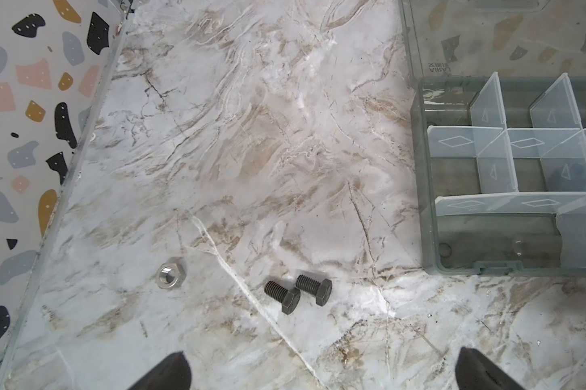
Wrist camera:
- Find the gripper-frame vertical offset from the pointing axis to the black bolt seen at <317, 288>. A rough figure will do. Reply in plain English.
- The gripper should go 0.09 m down.
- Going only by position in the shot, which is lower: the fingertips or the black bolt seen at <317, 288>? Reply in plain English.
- In the shot, the fingertips appear lower than the black bolt seen at <317, 288>.
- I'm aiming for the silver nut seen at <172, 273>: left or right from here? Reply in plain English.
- From what I can see, left.
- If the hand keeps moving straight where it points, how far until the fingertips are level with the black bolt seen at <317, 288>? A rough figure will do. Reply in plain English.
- Approximately 0.15 m.
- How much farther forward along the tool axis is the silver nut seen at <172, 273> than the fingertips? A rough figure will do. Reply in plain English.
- 0.17 m more.
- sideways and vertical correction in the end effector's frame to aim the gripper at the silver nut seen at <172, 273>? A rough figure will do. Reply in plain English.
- Move the gripper 0.16 m left and 0.09 m down.
